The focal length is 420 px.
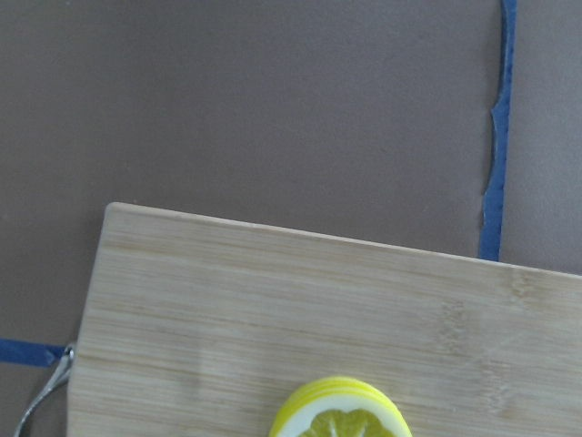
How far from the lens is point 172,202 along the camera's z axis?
19.9 centimetres

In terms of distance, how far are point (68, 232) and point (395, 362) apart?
6.26 inches

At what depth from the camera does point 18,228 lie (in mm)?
196

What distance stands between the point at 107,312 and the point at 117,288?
11 mm

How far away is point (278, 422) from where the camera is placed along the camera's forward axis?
6.49 inches

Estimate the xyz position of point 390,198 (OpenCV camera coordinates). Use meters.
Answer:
(0.047, -0.009, 0.203)

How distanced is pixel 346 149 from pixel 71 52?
5.65 inches

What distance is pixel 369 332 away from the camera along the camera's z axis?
7.10 inches

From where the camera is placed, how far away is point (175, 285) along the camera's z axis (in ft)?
0.587

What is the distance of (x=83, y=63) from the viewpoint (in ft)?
0.677

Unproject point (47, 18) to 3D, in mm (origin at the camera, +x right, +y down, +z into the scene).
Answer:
(-122, -99, 209)

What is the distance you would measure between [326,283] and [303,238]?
0.073 ft

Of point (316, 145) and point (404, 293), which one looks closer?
point (404, 293)

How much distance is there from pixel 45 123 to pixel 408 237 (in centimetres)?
18.3

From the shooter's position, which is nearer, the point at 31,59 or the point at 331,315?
the point at 331,315

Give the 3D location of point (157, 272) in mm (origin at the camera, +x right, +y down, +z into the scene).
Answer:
(-57, 24, 179)

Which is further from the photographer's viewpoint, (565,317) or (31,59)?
(31,59)

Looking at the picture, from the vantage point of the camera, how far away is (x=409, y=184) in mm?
204

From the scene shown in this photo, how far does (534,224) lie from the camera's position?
0.203 m

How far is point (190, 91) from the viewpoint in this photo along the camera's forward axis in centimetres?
20.6

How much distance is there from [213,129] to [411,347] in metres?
0.135
